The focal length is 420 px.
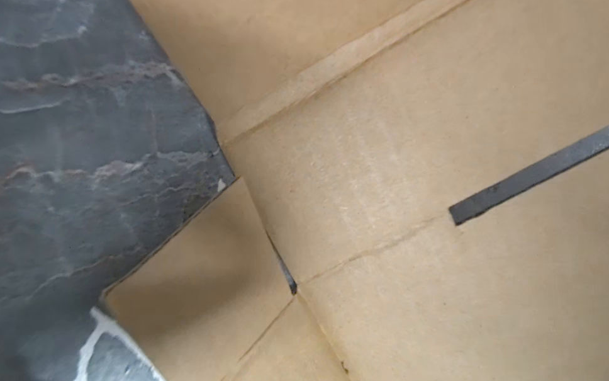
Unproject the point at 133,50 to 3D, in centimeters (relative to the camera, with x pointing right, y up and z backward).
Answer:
(-4.3, 3.3, -9.9)

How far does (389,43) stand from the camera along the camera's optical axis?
121 mm

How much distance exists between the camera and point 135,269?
0.104 metres

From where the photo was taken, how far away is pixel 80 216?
0.307ft

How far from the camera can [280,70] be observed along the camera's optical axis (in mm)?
118

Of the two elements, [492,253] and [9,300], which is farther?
[492,253]

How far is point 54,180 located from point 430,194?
0.347 feet

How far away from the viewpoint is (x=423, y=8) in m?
0.116

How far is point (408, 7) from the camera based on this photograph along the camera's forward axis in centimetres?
11.7

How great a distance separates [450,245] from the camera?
0.145m

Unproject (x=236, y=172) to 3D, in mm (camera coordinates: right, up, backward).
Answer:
(-20, 5, -120)

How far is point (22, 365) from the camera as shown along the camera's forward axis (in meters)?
0.087

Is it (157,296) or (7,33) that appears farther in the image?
(157,296)

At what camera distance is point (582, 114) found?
12.6cm

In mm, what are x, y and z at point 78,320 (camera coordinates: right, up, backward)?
(-56, -30, -95)

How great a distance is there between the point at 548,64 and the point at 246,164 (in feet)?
0.259

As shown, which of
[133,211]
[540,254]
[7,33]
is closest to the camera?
[7,33]

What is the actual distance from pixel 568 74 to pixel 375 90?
4.5 cm

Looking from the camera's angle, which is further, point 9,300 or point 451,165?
point 451,165

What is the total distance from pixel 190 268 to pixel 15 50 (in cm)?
6.6

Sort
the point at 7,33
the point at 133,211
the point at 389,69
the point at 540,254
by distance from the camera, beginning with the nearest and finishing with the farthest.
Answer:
the point at 7,33
the point at 133,211
the point at 389,69
the point at 540,254

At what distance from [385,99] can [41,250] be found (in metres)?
0.099
